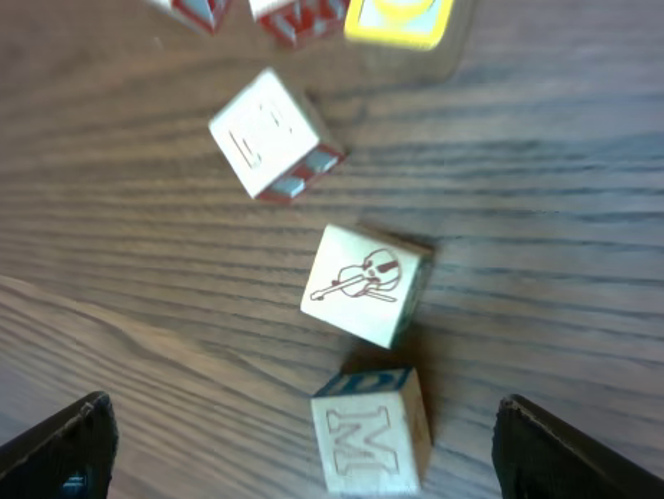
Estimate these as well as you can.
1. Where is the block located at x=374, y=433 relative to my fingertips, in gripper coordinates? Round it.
0.02 m right, 0.04 m down, 0.03 m forward
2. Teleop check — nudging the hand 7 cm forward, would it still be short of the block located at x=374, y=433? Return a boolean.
False
